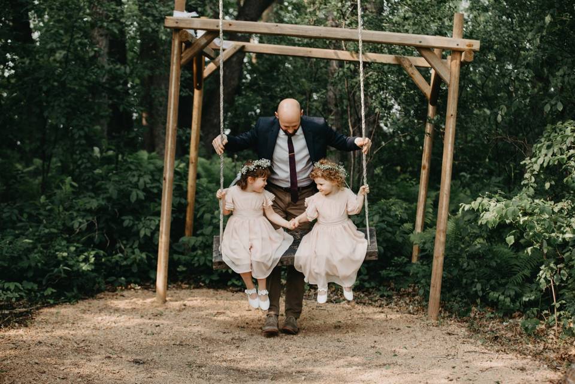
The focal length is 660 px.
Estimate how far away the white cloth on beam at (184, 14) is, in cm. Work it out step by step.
Endpoints: (172, 13), (198, 15)
Actual size: about 25.4 cm
Size in pixels = sqrt((198 - 172)^2 + (15 - 13)^2) = 26 px
Depth = focal length * actual size / size in pixels = 660 * 25.4 / 26 = 644.8 cm
